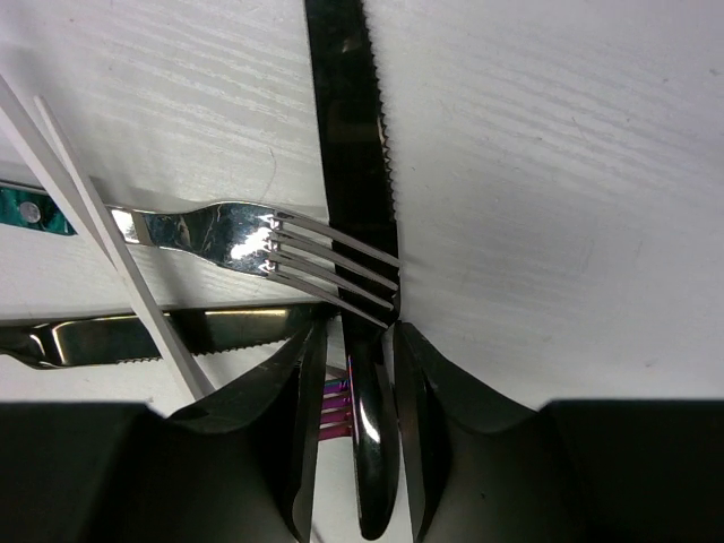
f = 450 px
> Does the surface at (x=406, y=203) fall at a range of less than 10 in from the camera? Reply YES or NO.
YES.
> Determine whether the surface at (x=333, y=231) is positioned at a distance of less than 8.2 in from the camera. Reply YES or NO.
YES.
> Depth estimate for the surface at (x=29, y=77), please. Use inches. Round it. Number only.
5
